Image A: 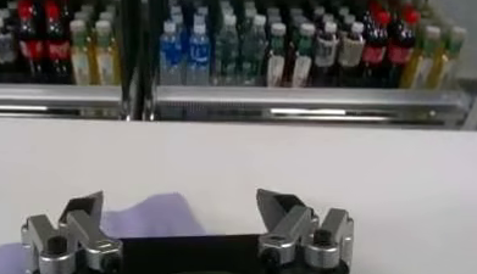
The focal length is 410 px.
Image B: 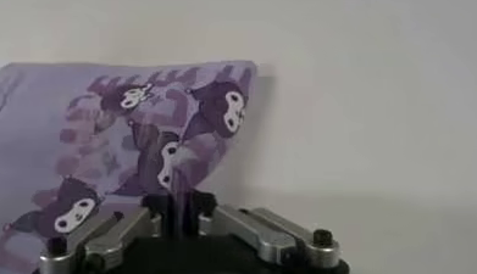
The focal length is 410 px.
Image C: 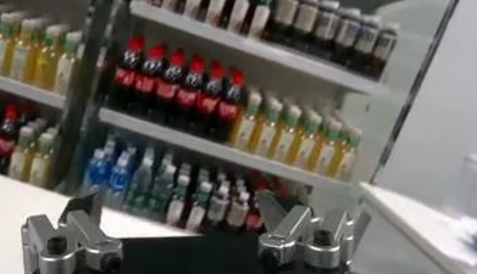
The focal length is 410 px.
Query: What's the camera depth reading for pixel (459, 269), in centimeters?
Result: Approximately 84.2 centimeters.
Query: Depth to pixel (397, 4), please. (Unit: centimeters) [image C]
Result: Approximately 152.8 centimeters.
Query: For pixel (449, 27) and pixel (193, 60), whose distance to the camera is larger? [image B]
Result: Pixel (193, 60).
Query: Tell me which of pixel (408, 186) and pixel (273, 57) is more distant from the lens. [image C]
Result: Pixel (408, 186).
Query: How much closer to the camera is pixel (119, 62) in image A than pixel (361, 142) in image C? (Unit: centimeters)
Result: 37.5 centimeters.
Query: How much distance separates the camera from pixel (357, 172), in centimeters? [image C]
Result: Approximately 142.3 centimeters.
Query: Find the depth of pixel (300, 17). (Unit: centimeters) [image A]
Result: Approximately 119.1 centimeters.
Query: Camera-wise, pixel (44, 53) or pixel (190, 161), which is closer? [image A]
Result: Pixel (190, 161).
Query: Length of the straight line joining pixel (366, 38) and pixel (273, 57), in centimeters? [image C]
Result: Approximately 30.8 centimeters.
